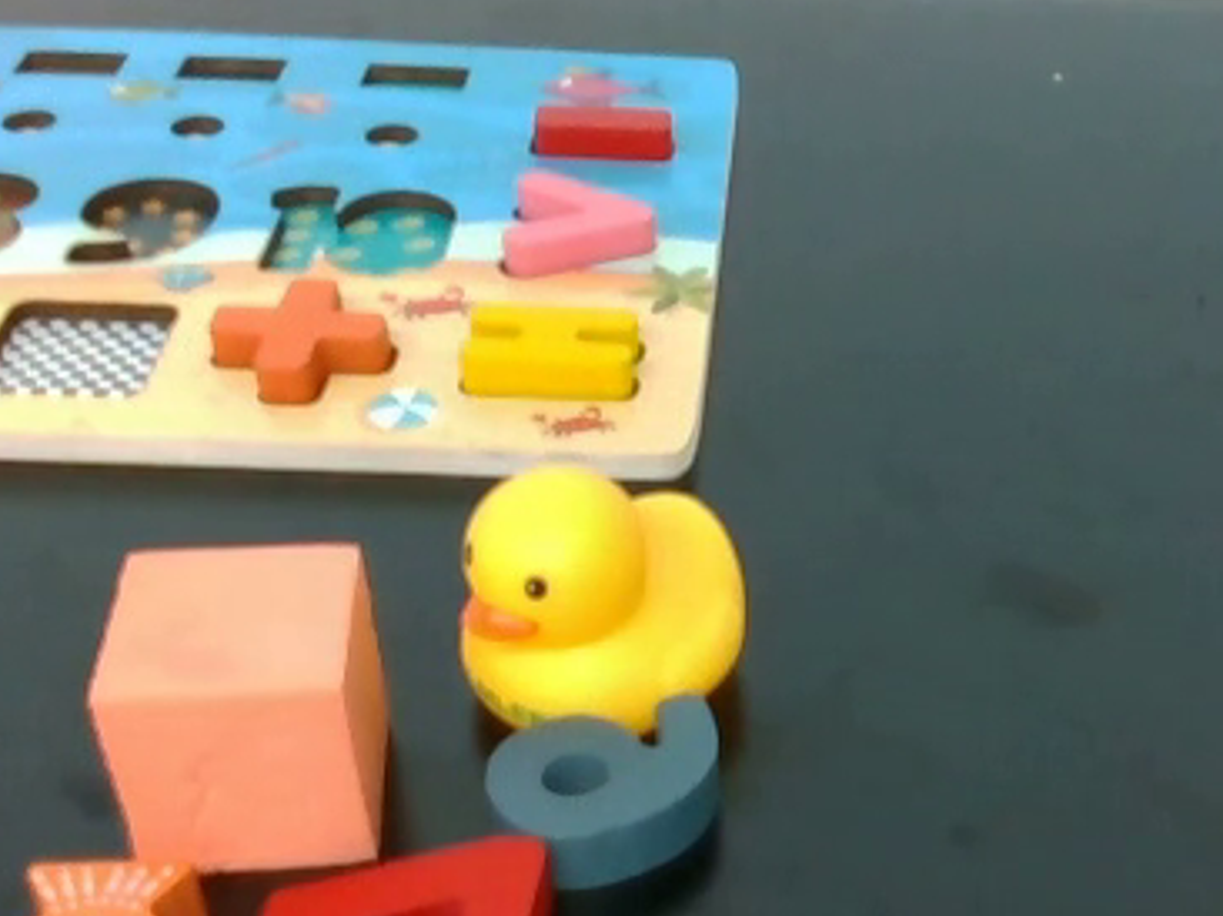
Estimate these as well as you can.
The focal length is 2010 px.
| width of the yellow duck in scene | 1.7 inches |
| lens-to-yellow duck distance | 11.7 inches |
